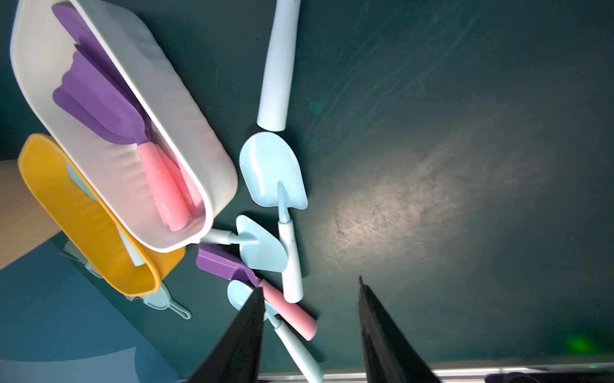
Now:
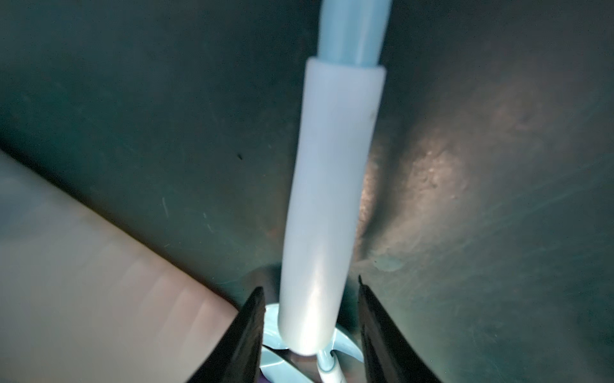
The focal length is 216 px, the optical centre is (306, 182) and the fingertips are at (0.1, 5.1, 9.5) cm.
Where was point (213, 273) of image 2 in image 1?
[228, 132]
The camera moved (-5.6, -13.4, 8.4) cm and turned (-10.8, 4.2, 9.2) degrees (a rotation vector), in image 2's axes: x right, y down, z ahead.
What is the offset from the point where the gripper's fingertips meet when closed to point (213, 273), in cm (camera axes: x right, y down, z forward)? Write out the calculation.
Same point in image 1: (228, 132)
Lens distortion: small
Corrected for the turn = (228, 132) rotated by (10.8, -4.2, -9.2) degrees = (193, 100)
Disparity in y = 100 - 273 = -173 px
Pixels from centre = 100 - 182 = -82 px
Depth = (focal length * move down - pixels from centre * move ahead) / disparity = (216 * (-13.4) - (-82) * 8.4) / (-173) = (-2894.4 - (-688.8)) / (-173) = -2205.6 / (-173) = 12.7 cm
Right of the camera: about -5.5 cm
Down from the camera: about 5.0 cm
Offset = (right, down, depth) - fingertips = (-5.5, 5.0, 12.7) - (0.1, 5.1, 9.5) = (-5.6, -0.1, 3.2) cm
Is that point where the fingertips would close? no
